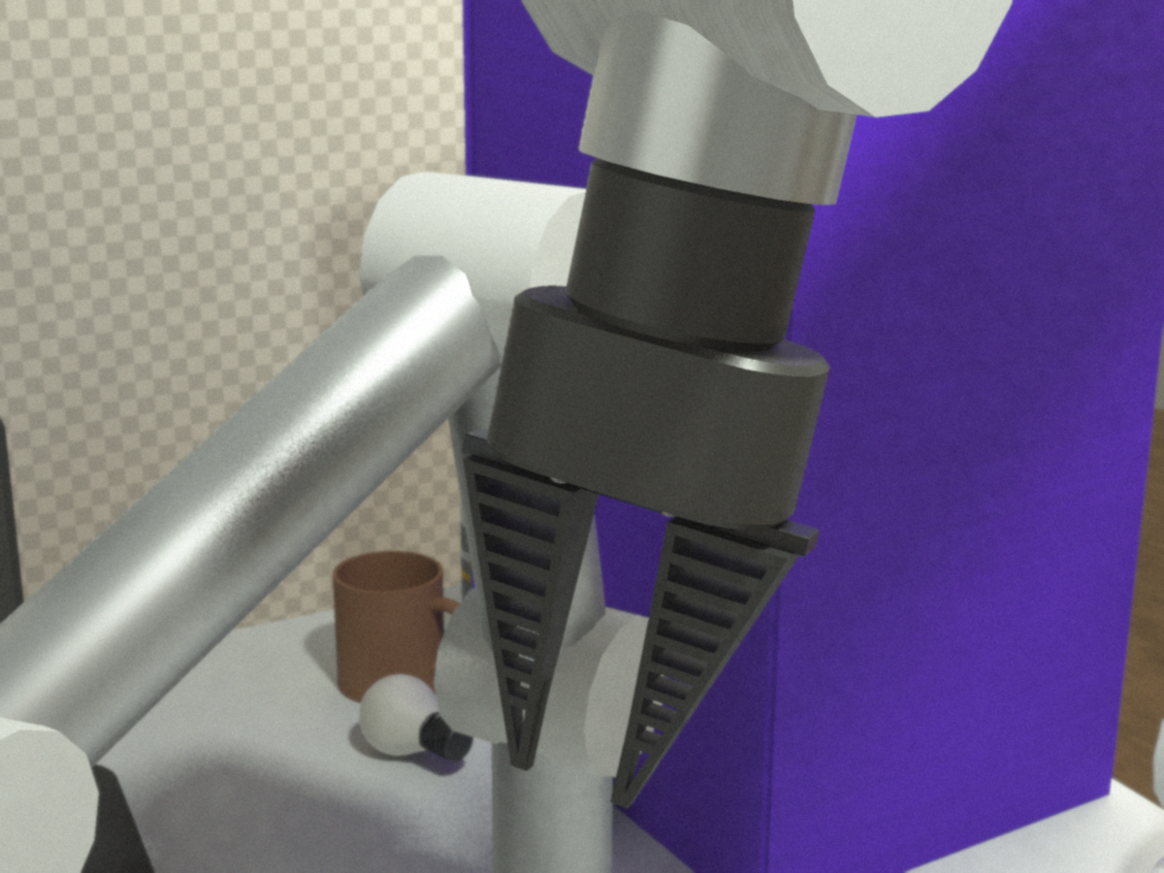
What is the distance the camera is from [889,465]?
900 mm

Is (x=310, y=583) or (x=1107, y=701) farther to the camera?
(x=310, y=583)

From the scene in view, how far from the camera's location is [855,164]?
2.730 ft

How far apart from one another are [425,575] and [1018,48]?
0.58 metres

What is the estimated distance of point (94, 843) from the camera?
3.294 feet

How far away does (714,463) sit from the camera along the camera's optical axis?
461 millimetres

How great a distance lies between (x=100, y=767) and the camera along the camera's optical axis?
1089mm

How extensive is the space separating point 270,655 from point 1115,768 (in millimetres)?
1661

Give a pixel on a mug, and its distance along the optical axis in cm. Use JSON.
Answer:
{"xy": [387, 618], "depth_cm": 117.0}

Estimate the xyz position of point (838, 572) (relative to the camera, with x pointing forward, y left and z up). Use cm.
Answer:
(90.2, -13.5, -7.2)

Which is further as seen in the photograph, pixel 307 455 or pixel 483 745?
pixel 483 745

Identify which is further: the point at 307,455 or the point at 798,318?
the point at 798,318

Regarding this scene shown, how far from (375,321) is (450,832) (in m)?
0.47

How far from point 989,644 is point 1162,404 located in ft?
11.39

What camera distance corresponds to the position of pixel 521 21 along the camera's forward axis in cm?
100.8

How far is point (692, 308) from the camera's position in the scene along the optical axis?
45.4 centimetres

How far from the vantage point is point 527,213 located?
2.183 ft

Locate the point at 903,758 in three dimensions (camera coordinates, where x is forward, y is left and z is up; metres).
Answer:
(0.969, -0.182, -0.182)
